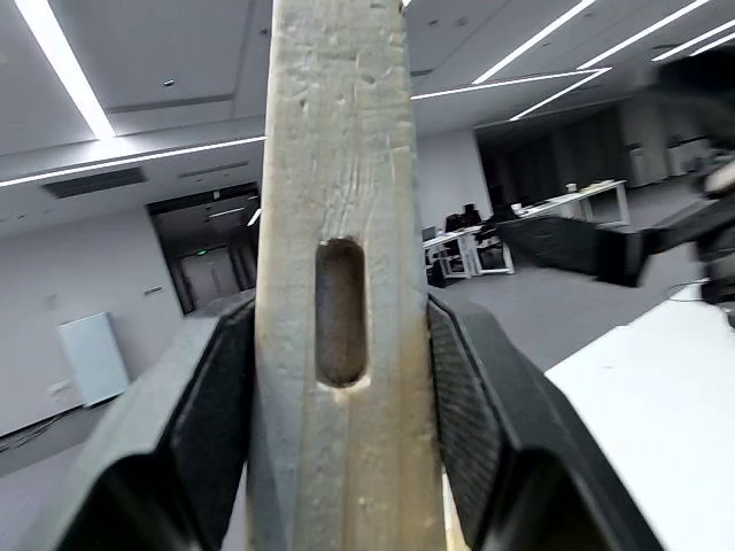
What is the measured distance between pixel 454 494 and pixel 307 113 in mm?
93

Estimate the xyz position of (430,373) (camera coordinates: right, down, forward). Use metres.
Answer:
(0.015, 0.019, 0.078)

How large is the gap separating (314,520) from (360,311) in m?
0.043

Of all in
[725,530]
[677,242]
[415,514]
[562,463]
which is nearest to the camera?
[562,463]

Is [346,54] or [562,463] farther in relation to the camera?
[346,54]

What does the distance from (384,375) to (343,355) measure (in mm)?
10

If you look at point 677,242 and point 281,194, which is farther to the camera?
point 677,242

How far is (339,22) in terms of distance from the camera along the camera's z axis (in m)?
0.088

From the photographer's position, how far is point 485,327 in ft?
0.231

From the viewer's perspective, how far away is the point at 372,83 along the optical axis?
0.089 m

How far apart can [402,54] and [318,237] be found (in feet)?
0.176

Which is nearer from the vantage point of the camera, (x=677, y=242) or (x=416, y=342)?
(x=416, y=342)

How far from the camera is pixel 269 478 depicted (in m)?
0.069

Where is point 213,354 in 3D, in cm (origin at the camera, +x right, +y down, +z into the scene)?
(-2.7, 1.2, 6.4)

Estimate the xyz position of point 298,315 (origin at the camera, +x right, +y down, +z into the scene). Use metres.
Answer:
(-0.014, 0.006, 0.077)

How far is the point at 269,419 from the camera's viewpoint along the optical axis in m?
0.071

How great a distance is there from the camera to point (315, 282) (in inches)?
3.11

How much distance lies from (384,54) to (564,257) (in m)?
0.145

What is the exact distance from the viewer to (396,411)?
0.244 ft

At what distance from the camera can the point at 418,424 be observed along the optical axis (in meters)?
0.075

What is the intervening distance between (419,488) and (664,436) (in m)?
0.550

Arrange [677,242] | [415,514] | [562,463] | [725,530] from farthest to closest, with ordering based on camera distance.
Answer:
1. [725,530]
2. [677,242]
3. [415,514]
4. [562,463]

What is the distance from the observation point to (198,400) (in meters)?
0.059
